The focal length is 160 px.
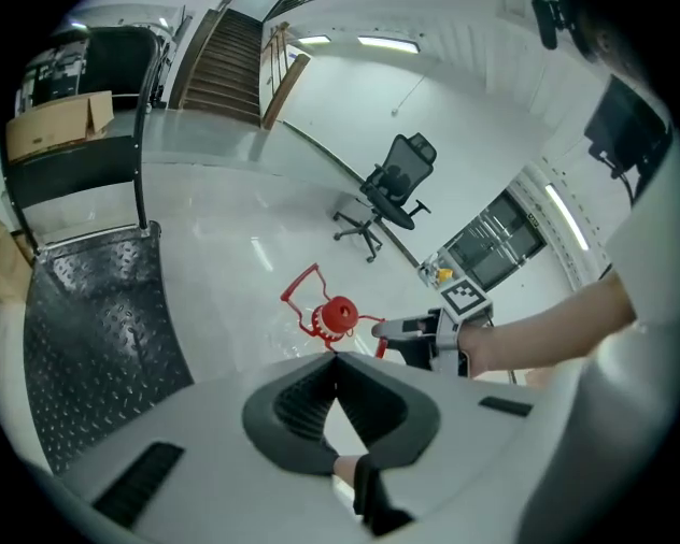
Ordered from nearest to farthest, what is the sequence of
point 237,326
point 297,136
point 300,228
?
point 237,326 → point 300,228 → point 297,136

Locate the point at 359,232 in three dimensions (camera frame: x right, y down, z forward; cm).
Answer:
(19.8, -39.1, 159.0)

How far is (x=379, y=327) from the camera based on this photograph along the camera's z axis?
11.21 inches

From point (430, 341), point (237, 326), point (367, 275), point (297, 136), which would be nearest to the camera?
point (430, 341)

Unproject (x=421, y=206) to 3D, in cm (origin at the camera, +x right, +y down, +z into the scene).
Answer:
(77.1, -61.9, 140.2)

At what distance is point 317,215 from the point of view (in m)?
1.531

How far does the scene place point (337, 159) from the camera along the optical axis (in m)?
2.707

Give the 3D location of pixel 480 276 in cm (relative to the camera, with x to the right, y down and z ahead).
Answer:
(383.4, 12.3, 367.4)

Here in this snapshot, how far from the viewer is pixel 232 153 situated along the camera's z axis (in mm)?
919

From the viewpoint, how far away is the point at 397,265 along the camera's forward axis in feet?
6.380

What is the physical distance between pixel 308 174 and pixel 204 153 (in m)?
0.888

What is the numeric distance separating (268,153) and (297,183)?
56.5cm

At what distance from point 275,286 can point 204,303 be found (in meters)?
0.363

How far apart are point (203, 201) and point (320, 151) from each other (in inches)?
108.65

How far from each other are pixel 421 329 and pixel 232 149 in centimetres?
158.3

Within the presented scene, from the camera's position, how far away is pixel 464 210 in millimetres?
1764

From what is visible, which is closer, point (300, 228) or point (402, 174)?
point (300, 228)

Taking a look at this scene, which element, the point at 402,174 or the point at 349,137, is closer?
the point at 402,174

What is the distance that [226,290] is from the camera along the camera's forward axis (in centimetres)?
67.1

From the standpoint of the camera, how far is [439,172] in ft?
5.964

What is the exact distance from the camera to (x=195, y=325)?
0.514 m

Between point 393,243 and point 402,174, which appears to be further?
point 393,243

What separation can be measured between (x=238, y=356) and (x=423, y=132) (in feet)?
10.145
